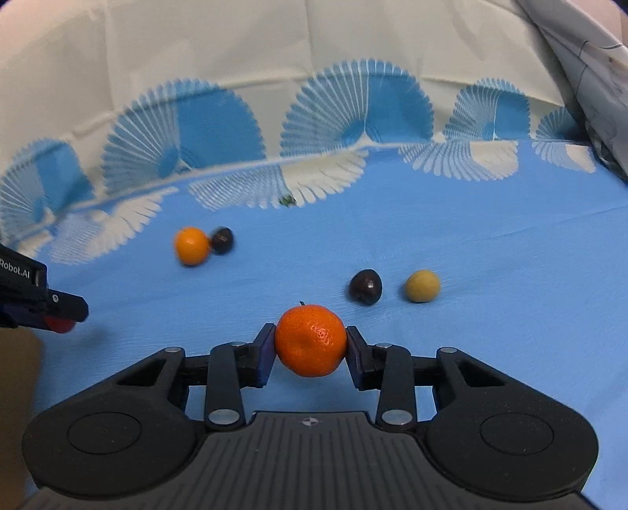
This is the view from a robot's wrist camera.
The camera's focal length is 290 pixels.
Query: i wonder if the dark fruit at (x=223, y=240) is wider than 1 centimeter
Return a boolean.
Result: true
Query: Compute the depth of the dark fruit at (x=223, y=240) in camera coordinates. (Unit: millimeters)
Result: 288 millimeters
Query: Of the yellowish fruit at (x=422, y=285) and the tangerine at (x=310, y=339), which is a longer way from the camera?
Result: the yellowish fruit
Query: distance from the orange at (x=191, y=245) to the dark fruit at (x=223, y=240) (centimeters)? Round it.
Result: 3 centimeters
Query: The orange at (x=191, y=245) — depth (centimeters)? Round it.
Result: 28 centimeters
